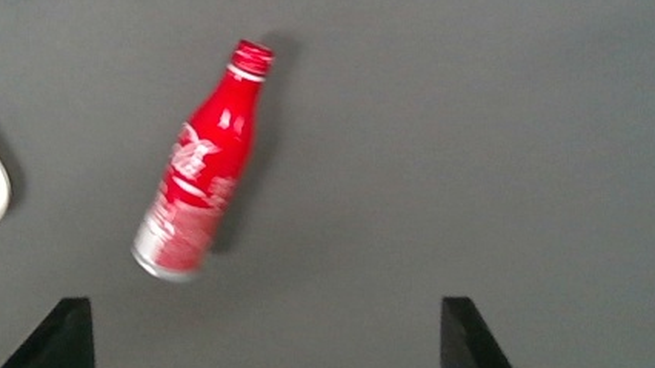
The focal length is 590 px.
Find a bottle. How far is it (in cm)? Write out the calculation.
Position in the image: (209, 154)
Edges: (176, 146), (239, 174)
Apparent size = sqrt((239 - 176)^2 + (174 - 146)^2) = 69 px
Actual size ≈ 4.8 cm
Distance from the camera = focal length * actual size / apparent size = 590 * 4.8 / 69 = 41.0 cm
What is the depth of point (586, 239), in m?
0.47
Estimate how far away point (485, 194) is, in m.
0.46
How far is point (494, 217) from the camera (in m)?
0.47
